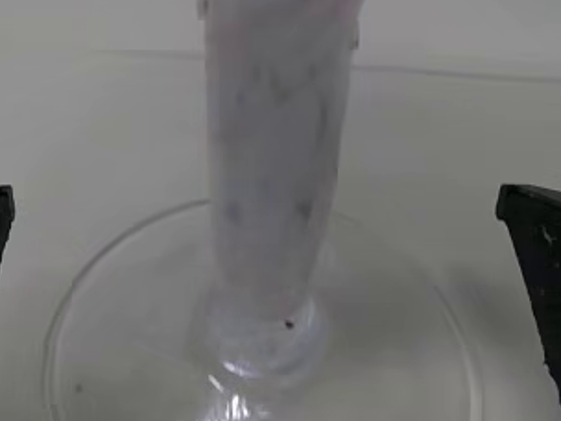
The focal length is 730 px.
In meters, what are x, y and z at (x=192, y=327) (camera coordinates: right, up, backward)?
(-0.016, -0.021, -0.129)

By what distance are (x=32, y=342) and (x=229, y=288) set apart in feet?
0.129

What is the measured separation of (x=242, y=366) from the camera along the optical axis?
0.124m

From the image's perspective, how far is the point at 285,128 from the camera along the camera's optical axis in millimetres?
78

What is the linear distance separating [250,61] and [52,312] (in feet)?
0.246

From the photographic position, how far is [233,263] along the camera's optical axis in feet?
0.330

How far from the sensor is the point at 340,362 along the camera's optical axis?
0.420ft

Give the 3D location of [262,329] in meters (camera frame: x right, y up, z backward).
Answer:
(-0.003, -0.019, -0.120)

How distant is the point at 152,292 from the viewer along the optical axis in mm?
133

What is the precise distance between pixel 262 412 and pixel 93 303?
0.036 meters

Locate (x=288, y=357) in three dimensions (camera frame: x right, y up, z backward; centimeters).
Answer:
(0.1, -2.5, -12.7)

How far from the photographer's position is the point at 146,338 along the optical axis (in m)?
0.127

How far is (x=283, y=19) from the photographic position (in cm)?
6.8

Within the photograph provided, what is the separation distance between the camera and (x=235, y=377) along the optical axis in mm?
124

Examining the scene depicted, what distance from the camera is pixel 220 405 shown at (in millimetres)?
120
